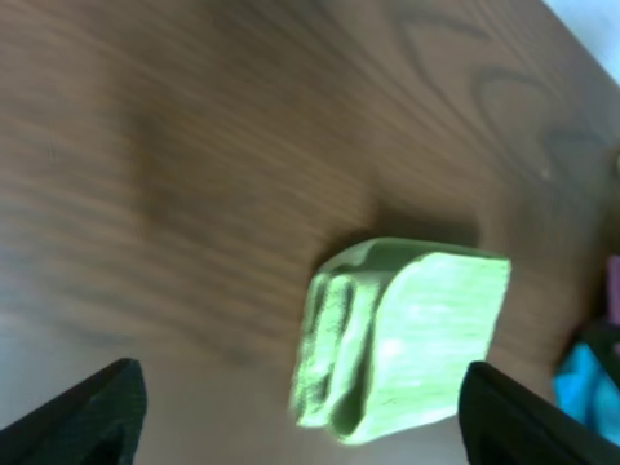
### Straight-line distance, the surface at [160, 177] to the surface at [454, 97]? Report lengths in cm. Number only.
22.7

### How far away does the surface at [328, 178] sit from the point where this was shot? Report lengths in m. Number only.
0.269

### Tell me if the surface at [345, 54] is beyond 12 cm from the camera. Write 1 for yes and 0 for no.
1

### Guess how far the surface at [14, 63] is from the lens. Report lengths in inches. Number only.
7.0

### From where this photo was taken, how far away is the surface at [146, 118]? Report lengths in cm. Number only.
20.8

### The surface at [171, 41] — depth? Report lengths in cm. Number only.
21.0

